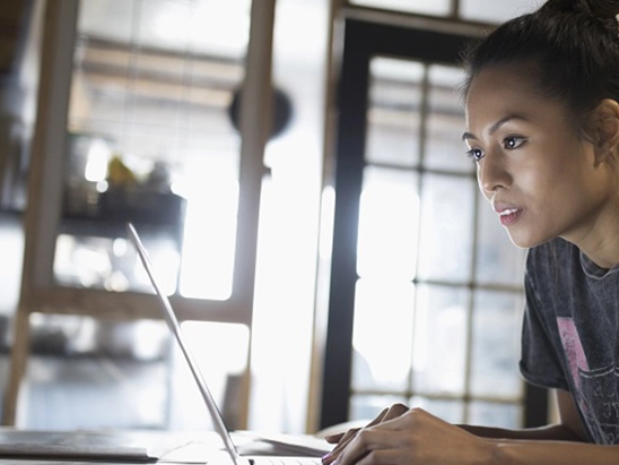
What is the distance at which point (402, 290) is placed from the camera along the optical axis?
11.4 ft

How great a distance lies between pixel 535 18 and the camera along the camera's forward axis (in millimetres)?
1167

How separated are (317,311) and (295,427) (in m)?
0.57

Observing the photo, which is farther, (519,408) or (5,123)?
(519,408)

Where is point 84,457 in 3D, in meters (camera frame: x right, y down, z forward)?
(-0.27, 0.27, 1.07)

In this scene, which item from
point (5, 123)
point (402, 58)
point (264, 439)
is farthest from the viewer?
point (402, 58)

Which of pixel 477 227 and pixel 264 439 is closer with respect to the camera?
pixel 264 439

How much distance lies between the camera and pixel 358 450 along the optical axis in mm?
860

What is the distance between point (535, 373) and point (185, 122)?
6.28 ft

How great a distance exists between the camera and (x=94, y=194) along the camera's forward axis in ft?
9.59

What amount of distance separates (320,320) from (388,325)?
0.92ft

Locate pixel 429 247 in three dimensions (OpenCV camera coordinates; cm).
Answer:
(48, 6, 352)

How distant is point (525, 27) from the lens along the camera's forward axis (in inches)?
45.7

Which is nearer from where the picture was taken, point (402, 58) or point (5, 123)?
point (5, 123)

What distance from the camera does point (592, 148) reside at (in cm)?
112

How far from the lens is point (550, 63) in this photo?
1117mm

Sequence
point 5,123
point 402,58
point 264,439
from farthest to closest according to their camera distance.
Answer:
point 402,58
point 5,123
point 264,439

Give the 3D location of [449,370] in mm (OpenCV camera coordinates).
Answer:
(561, 554, 3514)

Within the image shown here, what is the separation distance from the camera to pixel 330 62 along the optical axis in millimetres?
3379

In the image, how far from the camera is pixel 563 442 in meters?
0.85

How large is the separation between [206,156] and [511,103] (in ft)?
6.54

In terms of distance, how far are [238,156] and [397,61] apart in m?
0.91

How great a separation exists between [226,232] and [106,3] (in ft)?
2.89
